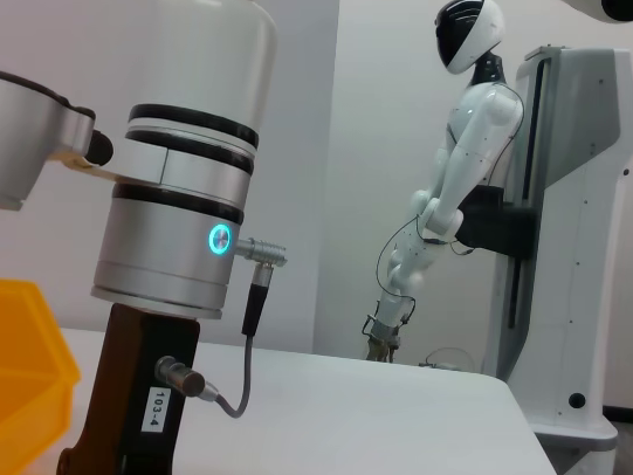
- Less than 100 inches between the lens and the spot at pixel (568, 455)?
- yes
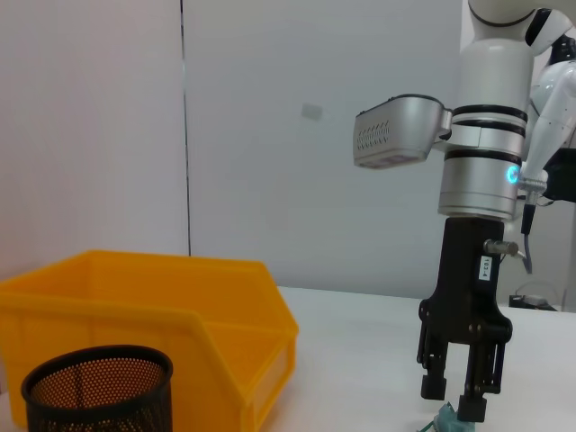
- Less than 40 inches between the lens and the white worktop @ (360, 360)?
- yes
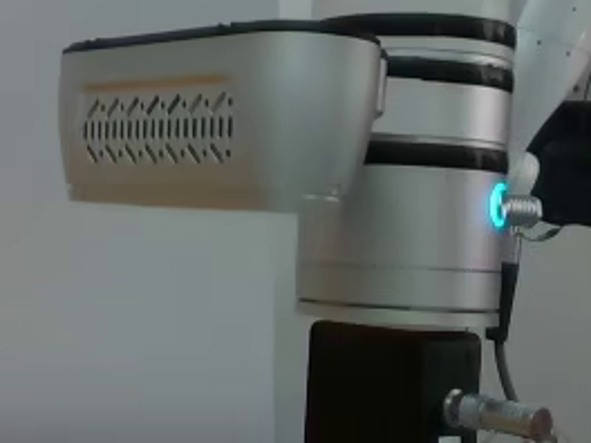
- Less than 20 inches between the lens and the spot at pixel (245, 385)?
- no
